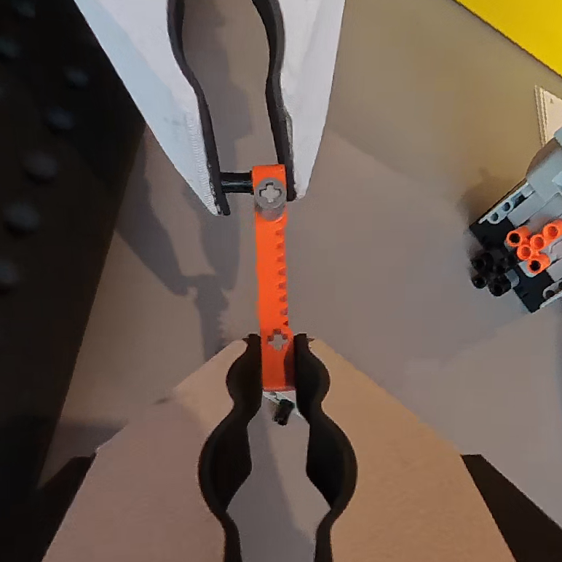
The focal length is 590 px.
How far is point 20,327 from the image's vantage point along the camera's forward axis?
0.171 m

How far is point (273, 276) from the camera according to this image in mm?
142

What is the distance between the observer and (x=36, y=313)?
0.176 metres

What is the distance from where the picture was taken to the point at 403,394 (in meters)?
0.245

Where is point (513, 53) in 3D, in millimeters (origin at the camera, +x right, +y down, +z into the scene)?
(158, -144, 433)

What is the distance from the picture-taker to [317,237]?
27.0 cm

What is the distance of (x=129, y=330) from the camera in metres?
0.208

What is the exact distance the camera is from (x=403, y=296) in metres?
0.274

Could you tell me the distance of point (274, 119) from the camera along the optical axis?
15.2 centimetres

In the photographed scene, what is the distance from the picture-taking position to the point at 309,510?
20.0cm
